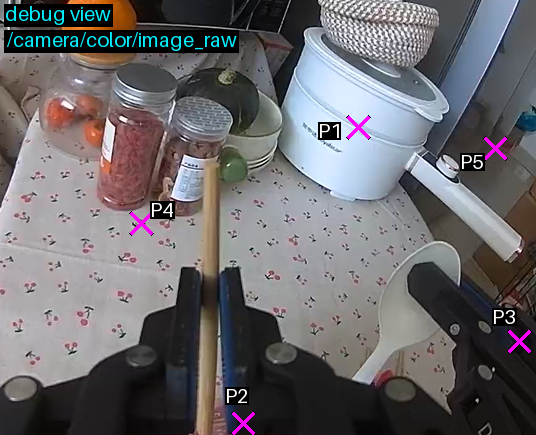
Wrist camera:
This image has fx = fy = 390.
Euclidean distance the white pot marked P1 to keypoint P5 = 99.4 centimeters.
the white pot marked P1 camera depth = 46.8 centimeters.
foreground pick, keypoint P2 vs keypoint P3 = Keypoint P2.
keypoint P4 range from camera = 38.5 centimeters.
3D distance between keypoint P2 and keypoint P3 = 14.4 centimeters.
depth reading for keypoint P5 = 117.3 centimeters.
